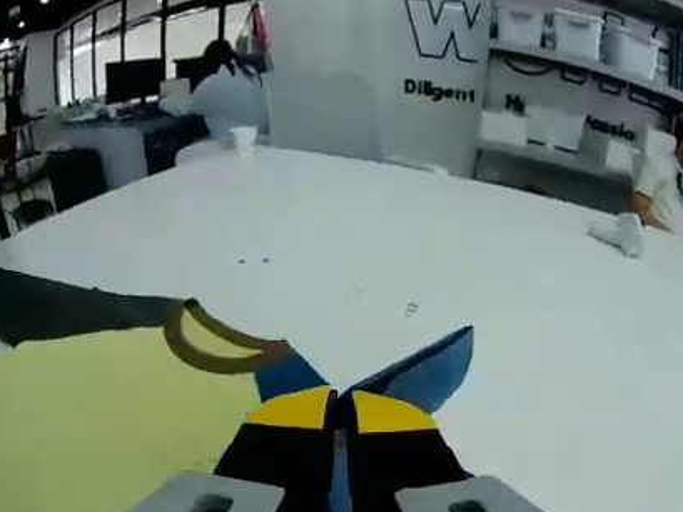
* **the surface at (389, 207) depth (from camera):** 0.65 metres
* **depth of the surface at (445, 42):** 2.06 metres
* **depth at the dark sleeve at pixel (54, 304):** 0.33 metres
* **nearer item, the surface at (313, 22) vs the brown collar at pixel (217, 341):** The brown collar at pixel (217, 341)
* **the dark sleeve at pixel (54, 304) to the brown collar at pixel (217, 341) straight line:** 0.24 metres
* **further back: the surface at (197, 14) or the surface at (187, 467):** The surface at (197, 14)
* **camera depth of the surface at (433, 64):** 2.16 metres
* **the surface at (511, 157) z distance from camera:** 2.08 metres
